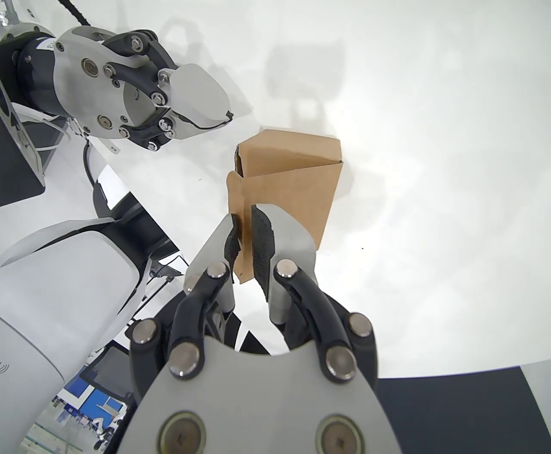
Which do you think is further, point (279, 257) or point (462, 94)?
point (462, 94)

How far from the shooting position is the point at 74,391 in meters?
3.004

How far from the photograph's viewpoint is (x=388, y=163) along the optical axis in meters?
0.211

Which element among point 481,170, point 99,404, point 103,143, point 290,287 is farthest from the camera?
point 99,404

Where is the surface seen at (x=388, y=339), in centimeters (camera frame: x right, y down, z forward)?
(19.4, 21.0, 33.2)

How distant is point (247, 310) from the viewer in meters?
0.396

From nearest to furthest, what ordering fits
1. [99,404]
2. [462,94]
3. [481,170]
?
[462,94], [481,170], [99,404]

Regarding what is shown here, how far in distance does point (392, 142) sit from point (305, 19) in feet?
0.447

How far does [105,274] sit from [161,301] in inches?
69.13

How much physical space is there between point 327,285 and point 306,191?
8.37 inches

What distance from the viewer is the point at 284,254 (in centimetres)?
8.9

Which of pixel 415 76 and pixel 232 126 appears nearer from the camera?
pixel 415 76

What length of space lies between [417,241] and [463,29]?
205mm

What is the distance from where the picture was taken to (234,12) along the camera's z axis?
0.592 feet

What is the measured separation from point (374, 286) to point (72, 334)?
1.479 feet

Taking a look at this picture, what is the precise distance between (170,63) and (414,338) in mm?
465

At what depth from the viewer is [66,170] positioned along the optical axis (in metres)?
1.217

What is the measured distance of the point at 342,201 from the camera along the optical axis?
9.59 inches

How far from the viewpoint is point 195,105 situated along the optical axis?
0.447ft

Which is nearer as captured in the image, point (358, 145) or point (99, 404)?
point (358, 145)

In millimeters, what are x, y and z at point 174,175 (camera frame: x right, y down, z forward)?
(-136, -55, 286)

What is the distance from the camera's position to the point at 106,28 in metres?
0.210

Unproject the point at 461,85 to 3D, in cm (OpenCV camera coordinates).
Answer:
(16.2, -11.1, 16.3)
